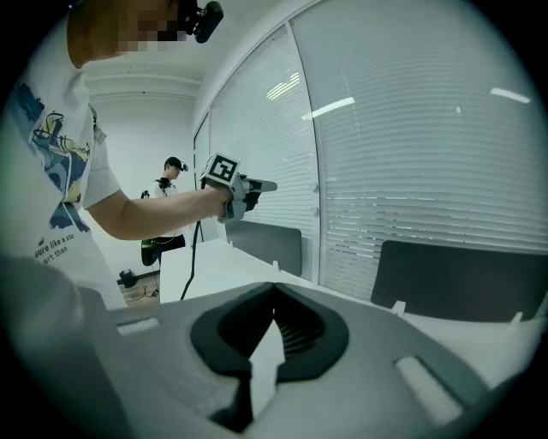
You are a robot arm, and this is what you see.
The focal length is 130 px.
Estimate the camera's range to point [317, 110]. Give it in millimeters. 434 millimeters
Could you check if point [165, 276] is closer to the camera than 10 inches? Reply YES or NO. NO
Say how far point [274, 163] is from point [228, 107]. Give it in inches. 33.7 inches
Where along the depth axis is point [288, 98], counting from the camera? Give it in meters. 0.506 meters
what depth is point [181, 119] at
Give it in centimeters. 175.7 centimeters
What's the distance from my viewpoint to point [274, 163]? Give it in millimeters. 639 millimeters
